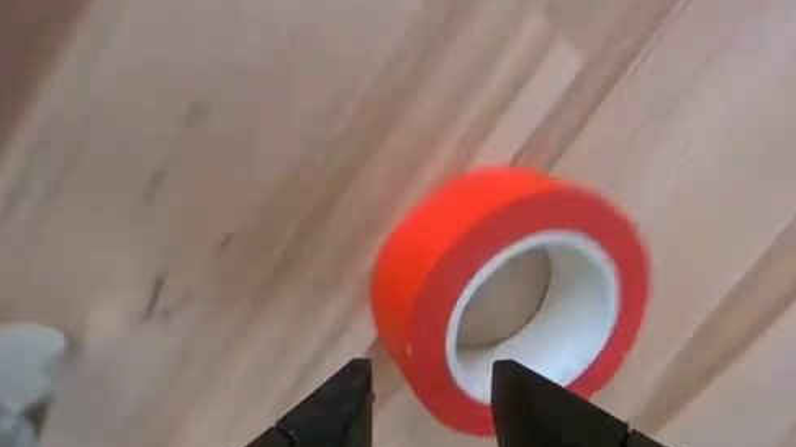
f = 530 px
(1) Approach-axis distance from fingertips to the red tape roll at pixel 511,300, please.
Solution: 46 mm
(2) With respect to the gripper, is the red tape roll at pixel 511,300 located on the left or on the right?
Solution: right
